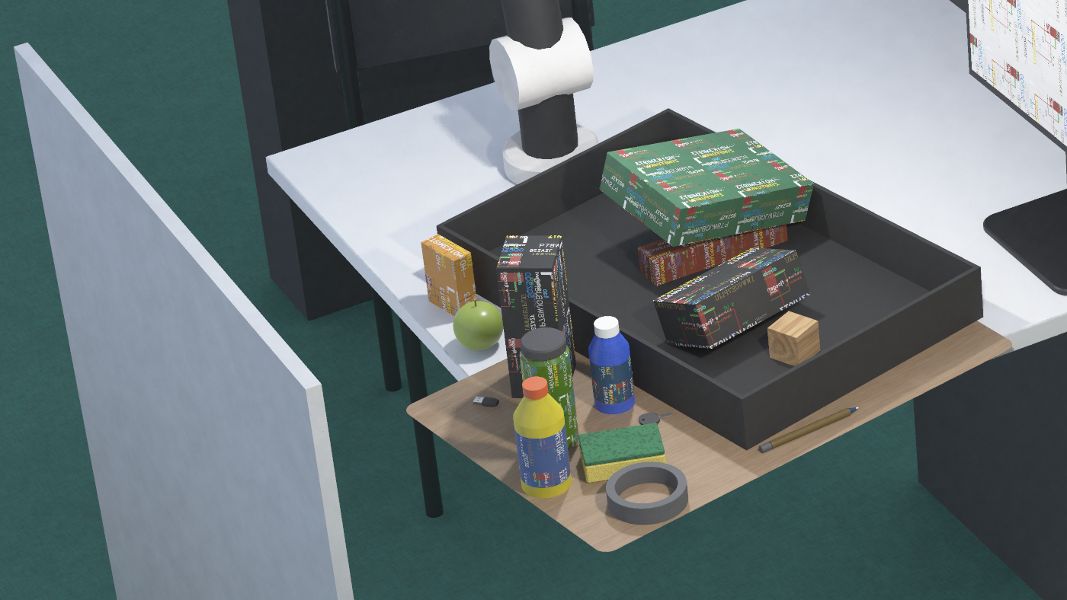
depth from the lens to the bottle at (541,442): 5.2 m
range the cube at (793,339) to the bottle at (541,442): 0.4 m
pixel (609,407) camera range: 5.4 m
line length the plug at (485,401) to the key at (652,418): 0.2 m
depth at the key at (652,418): 5.3 m
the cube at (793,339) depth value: 5.4 m
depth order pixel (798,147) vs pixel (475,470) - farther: Pixel (475,470)
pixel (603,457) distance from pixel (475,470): 1.7 m
